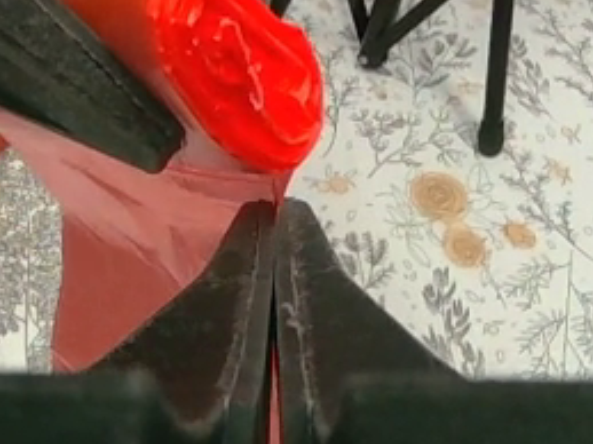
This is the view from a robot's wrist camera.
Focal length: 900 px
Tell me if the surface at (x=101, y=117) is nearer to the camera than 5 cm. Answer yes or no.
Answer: No
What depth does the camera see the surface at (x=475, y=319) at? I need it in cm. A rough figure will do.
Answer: Seen from the camera, the surface at (x=475, y=319) lies at a depth of 54 cm.
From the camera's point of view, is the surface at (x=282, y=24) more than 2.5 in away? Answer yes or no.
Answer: Yes
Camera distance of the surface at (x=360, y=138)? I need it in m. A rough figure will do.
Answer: Relative to the camera, the surface at (x=360, y=138) sits at a depth of 0.61 m.
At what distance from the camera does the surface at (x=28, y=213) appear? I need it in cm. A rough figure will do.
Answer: From the lens, the surface at (x=28, y=213) is about 54 cm away.
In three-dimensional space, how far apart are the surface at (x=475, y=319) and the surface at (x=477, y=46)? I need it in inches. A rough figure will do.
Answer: Taking depth into account, the surface at (x=475, y=319) and the surface at (x=477, y=46) are 9 in apart.
